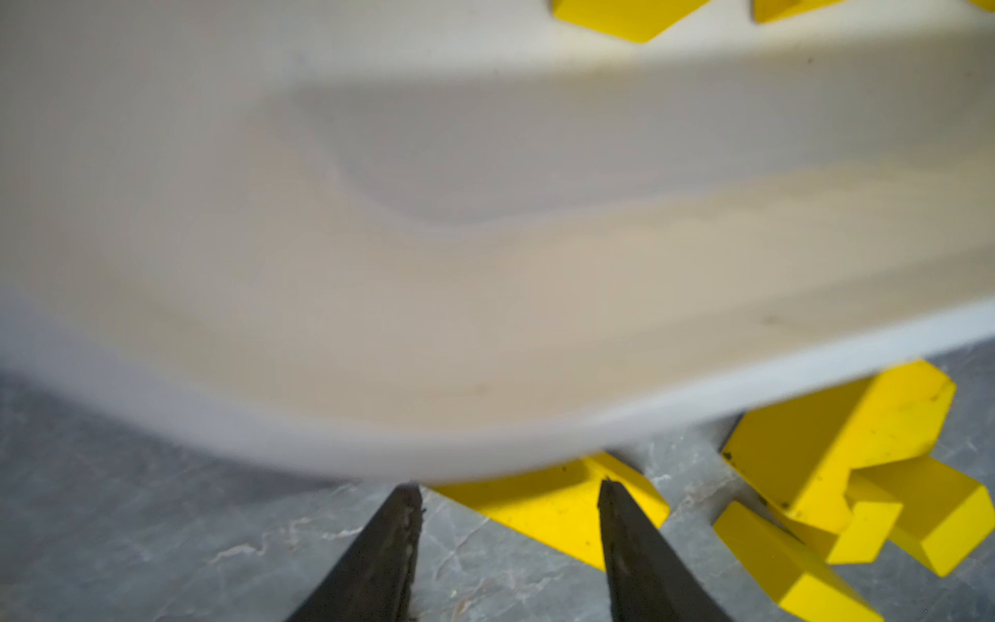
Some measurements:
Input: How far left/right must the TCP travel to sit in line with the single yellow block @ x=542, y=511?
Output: right 1.3 centimeters
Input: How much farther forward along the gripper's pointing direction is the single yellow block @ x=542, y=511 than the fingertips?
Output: 0.9 centimeters
